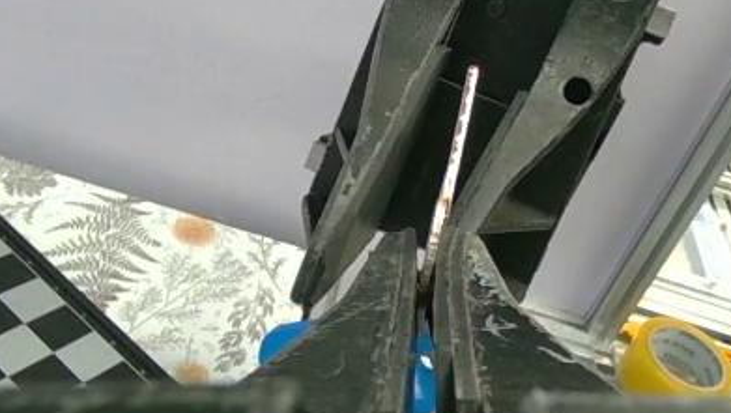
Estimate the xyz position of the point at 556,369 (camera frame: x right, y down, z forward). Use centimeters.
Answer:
(2.0, 1.7, 8.2)

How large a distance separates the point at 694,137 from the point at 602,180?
0.094 meters

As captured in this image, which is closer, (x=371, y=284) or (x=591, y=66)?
(x=371, y=284)

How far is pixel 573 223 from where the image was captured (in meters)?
0.782

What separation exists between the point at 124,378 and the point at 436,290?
1.828 ft

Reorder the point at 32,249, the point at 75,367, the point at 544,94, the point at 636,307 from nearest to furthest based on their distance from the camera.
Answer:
the point at 544,94 → the point at 75,367 → the point at 32,249 → the point at 636,307

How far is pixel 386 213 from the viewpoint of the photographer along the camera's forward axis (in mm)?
236

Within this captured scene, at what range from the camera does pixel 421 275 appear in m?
0.123

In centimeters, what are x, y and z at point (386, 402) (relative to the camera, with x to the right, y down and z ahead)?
(0.2, 1.8, 7.5)

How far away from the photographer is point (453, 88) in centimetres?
23.0

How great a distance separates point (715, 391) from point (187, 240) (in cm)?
52.5

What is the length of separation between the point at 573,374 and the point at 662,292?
2.986 feet

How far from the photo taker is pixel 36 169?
0.808 meters

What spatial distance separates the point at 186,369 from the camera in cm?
67.5

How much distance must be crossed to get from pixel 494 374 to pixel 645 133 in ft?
2.241

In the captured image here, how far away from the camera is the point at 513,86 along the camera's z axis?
0.226 meters

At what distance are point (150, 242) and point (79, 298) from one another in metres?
0.110

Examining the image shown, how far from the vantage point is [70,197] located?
2.591 feet

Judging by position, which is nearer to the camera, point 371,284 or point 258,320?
point 371,284

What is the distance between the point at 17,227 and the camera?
0.743 m

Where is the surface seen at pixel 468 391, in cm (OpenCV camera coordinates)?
(1.0, 1.8, 7.7)

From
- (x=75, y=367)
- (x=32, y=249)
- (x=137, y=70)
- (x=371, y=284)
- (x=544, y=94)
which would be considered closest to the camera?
(x=371, y=284)

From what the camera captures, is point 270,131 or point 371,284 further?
point 270,131
